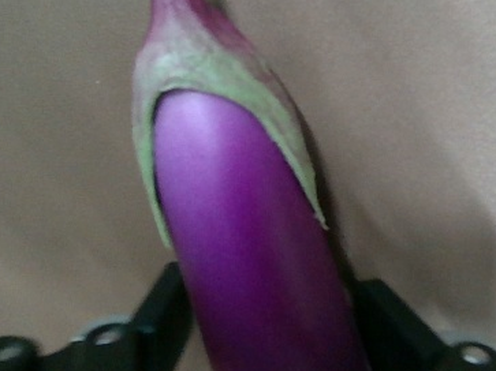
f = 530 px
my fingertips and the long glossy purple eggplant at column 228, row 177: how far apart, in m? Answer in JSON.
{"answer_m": 0.078}
